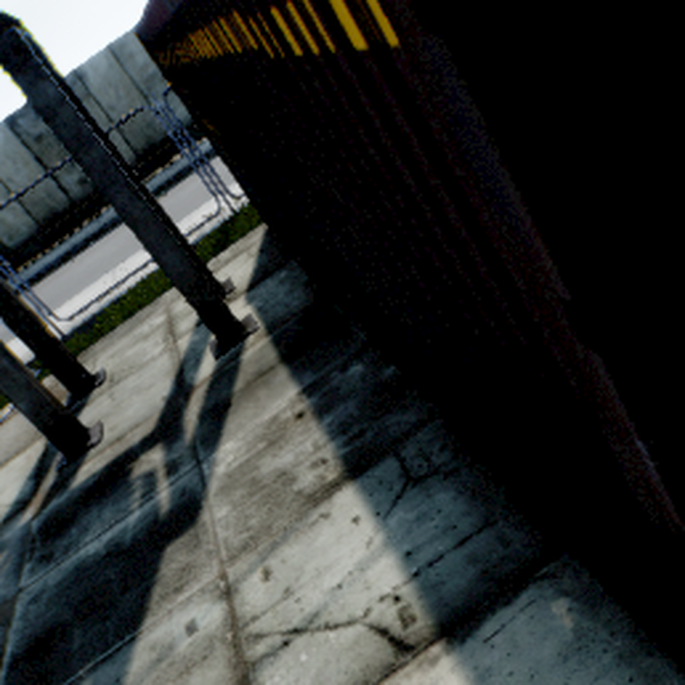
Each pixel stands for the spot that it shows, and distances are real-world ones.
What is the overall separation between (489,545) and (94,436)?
260 inches

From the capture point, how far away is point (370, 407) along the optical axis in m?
6.63

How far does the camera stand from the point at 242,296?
11412 millimetres

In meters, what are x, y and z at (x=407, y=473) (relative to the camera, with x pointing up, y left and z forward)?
(-0.88, -0.44, 5.50)

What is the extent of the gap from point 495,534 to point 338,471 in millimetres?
1837

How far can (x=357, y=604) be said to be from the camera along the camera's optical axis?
4.65 m

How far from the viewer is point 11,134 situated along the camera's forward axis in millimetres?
27874

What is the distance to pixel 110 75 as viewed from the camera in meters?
28.1

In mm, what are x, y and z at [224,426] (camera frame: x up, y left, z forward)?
(-829, 1067, 8077)

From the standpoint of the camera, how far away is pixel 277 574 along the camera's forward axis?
5.39 m

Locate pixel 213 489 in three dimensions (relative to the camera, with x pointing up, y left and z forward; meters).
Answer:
(-1.25, 1.04, 7.04)

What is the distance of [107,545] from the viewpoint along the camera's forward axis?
735 cm

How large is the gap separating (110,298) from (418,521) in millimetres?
12470

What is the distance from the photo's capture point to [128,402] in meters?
10.5

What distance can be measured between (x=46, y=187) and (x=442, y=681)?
2697cm

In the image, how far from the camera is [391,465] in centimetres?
570
